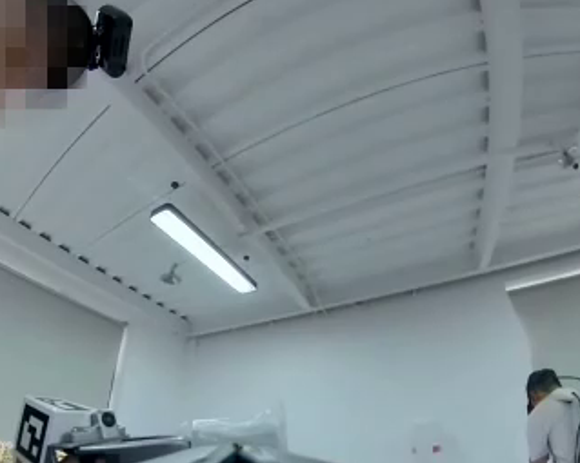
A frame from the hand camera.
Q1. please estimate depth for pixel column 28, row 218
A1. 1921 millimeters

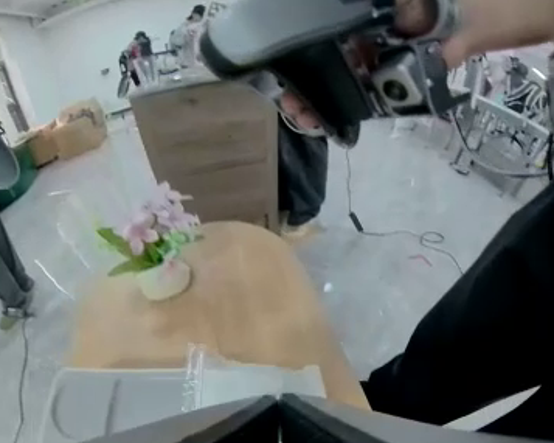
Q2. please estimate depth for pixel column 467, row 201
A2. 1637 millimeters

